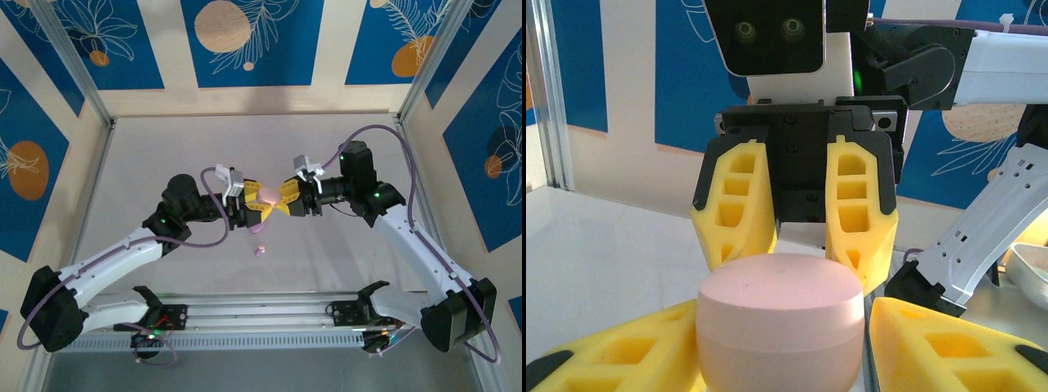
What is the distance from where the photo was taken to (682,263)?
565 millimetres

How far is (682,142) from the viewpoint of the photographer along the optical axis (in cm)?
70.6

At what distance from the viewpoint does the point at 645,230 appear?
0.631 meters

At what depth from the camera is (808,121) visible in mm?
145

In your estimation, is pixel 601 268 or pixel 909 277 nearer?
pixel 909 277

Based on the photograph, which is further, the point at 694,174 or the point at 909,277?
the point at 694,174

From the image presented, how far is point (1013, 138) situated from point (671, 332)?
73.3 centimetres

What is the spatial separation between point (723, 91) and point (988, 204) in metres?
0.510

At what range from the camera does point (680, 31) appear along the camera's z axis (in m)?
0.613

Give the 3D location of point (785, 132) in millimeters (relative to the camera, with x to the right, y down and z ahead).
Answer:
(-1, -29, 149)

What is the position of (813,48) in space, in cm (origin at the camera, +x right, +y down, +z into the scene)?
(1.0, -5.6, 12.2)

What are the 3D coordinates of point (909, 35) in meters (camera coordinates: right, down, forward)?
(0.081, -0.105, 0.209)

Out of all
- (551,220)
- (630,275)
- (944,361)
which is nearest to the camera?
(944,361)

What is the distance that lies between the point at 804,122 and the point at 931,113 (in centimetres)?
56.0

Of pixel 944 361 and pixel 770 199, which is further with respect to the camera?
pixel 770 199

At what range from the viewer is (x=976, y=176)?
0.659 metres

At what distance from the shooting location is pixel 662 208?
2.573 feet

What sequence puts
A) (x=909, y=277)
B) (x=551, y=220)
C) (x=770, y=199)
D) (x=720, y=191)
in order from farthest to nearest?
(x=551, y=220) > (x=909, y=277) > (x=770, y=199) > (x=720, y=191)

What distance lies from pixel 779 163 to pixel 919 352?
4.38 inches

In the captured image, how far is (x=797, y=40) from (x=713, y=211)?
7.0 cm

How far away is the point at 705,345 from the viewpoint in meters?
0.068

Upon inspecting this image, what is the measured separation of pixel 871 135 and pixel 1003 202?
1.032 ft

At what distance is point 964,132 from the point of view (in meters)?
0.625
